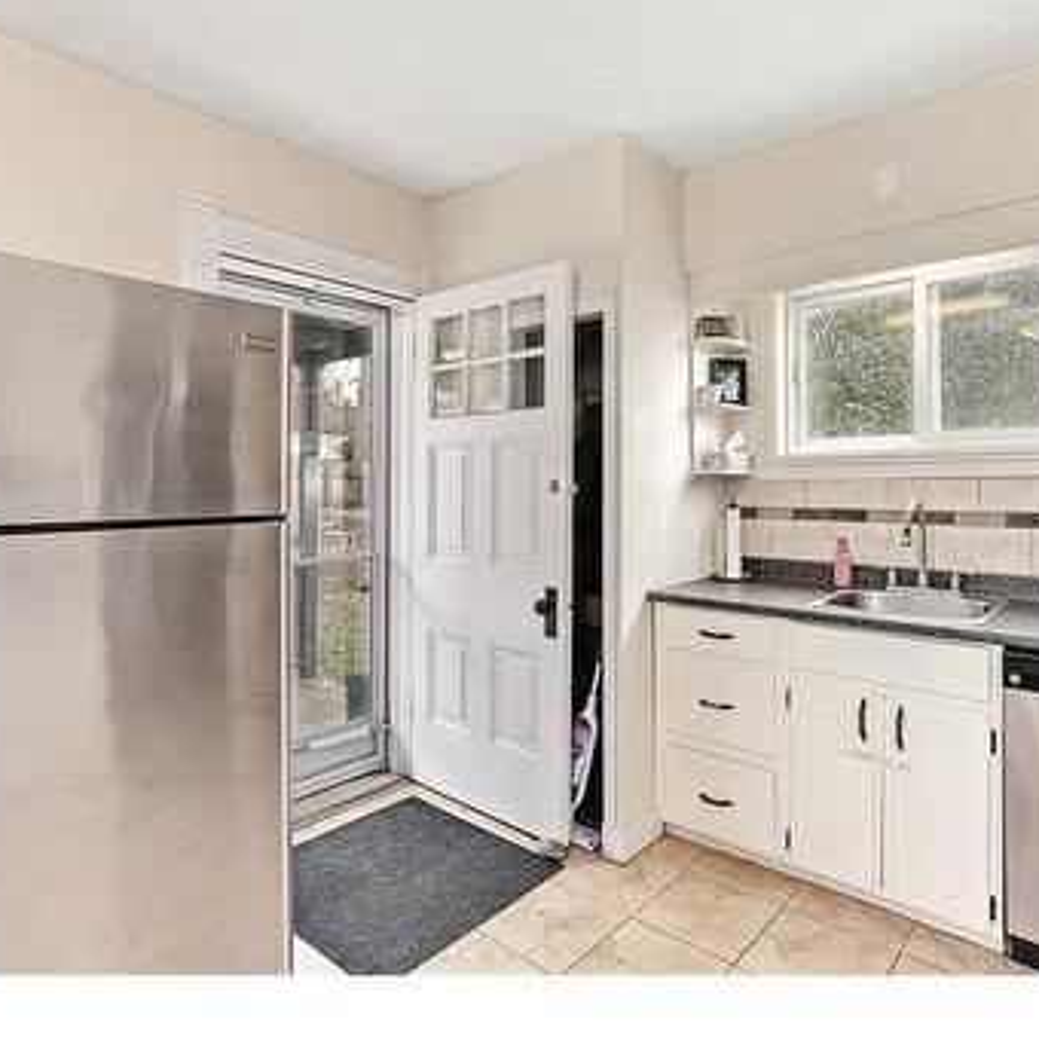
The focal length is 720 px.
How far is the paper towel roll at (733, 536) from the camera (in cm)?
286.9
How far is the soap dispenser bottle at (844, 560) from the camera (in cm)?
265.2
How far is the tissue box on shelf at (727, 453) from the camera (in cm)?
281.3
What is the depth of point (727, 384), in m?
2.918
